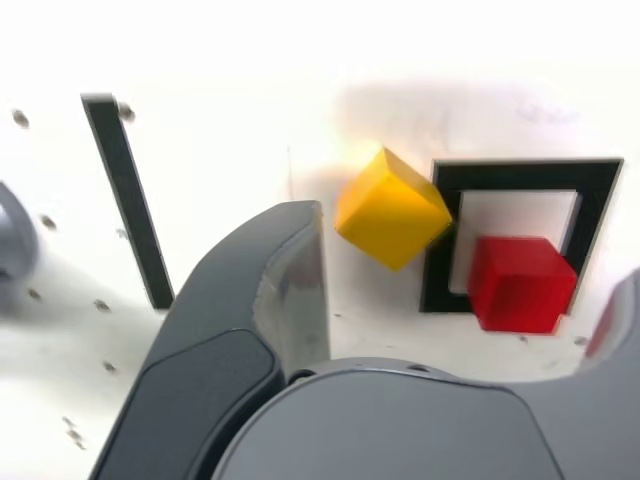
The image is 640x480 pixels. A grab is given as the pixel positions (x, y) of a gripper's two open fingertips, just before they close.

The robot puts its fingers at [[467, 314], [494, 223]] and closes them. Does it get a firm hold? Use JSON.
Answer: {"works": true}

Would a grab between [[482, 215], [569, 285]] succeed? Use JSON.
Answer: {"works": true}

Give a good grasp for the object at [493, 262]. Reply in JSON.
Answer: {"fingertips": [[467, 309], [566, 240]]}

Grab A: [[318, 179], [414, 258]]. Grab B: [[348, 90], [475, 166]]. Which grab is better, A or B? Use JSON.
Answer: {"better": "A", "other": "misses"}

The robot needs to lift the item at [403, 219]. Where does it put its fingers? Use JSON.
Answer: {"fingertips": [[365, 259], [387, 128]]}

